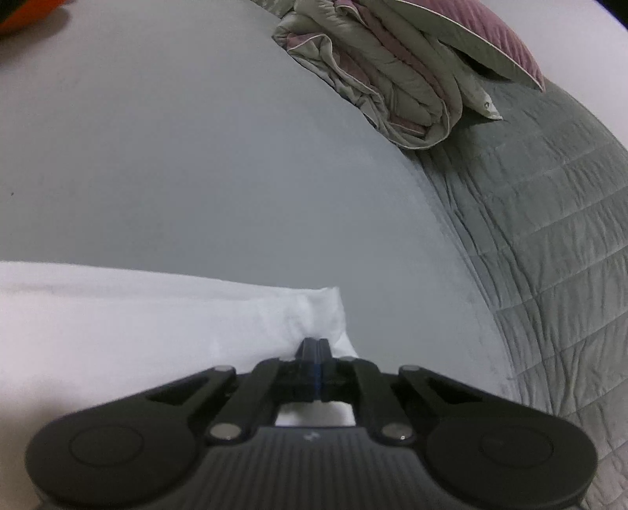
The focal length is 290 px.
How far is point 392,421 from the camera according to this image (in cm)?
6.4

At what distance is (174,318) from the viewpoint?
101 mm

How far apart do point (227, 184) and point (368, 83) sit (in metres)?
0.55

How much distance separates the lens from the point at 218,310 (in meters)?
0.12

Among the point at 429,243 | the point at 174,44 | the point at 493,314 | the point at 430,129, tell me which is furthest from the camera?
the point at 430,129

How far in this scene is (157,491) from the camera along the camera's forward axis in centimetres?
3.8

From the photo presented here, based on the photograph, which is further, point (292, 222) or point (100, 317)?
point (292, 222)

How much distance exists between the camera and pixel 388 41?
458 mm

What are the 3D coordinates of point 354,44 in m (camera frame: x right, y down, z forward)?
(0.091, -0.476, 0.460)

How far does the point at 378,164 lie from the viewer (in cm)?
42.9

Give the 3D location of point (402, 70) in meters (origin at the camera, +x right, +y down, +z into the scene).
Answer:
(0.206, -0.457, 0.515)

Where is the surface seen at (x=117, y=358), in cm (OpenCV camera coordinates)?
(-6.2, 2.7, 7.8)

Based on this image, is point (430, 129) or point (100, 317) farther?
point (430, 129)

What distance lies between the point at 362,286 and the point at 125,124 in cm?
19.2

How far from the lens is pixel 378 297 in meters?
0.23

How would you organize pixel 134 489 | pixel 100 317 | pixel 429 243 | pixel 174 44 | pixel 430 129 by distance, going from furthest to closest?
pixel 430 129 > pixel 429 243 > pixel 174 44 > pixel 100 317 > pixel 134 489

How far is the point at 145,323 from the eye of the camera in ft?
0.30

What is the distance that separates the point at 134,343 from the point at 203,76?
0.23 meters

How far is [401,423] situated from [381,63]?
2.208 ft

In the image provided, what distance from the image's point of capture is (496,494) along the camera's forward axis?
0.03m

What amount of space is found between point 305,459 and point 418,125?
766mm

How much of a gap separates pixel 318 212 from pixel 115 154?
0.492ft

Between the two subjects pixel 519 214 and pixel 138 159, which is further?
pixel 519 214
